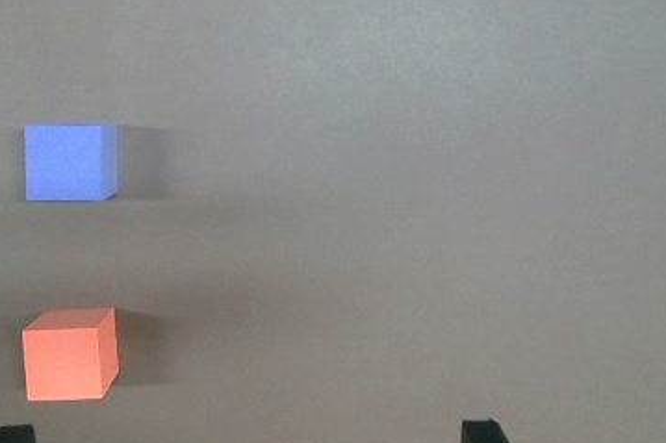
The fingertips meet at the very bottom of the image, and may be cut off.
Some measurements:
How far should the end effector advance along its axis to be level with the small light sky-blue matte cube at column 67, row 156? Approx. 404 mm.
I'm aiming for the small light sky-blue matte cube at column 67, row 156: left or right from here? Left, that's it.
